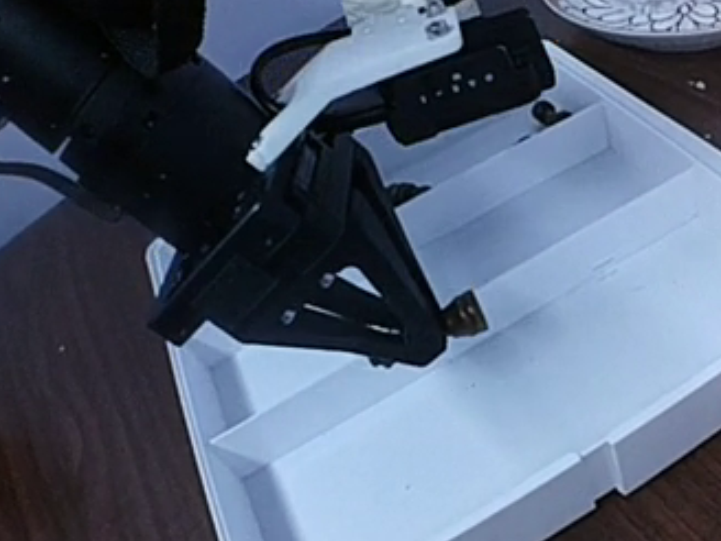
Query: the spot at pixel x=689, y=495 or the spot at pixel x=137, y=383 nearer to camera
Result: The spot at pixel x=689, y=495.
Query: Estimate the camera's range to the spot at pixel x=719, y=166.
Result: 12.4 in.
Query: What's the z-distance of the spot at pixel x=555, y=447 from the camera?
Result: 11.5 in.
Query: Next: the spot at pixel x=330, y=135 or the spot at pixel x=311, y=434, which is closer to the camera?
Result: The spot at pixel x=330, y=135.
Query: distance from camera to the spot at pixel x=574, y=324?
Result: 13.0 in.
